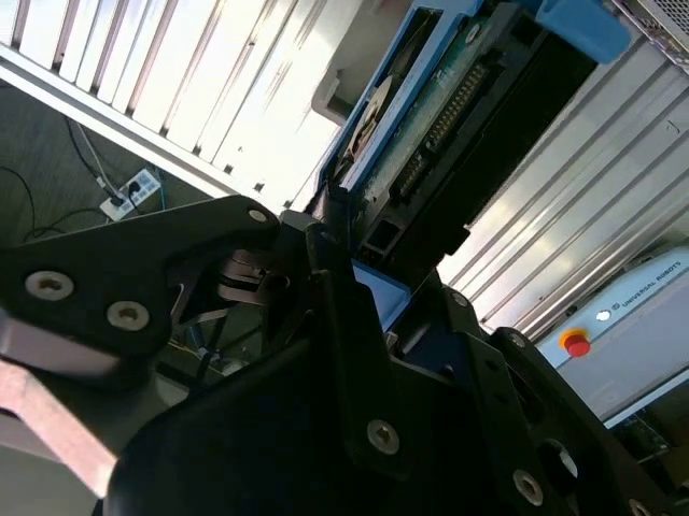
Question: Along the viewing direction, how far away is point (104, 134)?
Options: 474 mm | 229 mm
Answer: 474 mm

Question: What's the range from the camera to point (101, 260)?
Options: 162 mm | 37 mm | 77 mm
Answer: 77 mm

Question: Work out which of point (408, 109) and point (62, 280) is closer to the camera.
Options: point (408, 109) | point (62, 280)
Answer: point (62, 280)

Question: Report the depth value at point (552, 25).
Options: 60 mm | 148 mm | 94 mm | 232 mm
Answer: 94 mm

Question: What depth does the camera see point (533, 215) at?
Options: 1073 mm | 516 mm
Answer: 516 mm

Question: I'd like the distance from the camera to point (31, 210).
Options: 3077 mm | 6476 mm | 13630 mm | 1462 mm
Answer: 1462 mm

